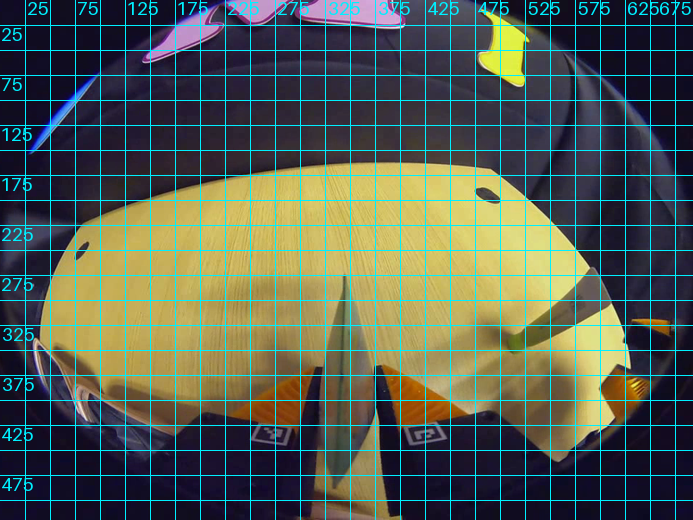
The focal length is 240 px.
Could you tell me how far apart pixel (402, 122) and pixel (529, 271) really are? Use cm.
Roughly 34.5 centimetres in a straight line.
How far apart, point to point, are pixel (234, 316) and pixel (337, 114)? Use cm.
Just about 35.8 centimetres.
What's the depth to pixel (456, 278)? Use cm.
24.8 centimetres or so.
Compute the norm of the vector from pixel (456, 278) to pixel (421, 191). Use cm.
My estimate is 19.3 centimetres.
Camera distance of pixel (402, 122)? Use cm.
Looks like 33.1 centimetres.
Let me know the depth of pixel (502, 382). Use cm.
It's roughly 16.4 centimetres from the lens.
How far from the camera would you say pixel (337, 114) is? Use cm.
The depth is 30.3 centimetres.
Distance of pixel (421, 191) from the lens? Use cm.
That's 36.2 centimetres.
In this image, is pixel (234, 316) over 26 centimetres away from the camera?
No
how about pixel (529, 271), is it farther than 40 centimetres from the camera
No
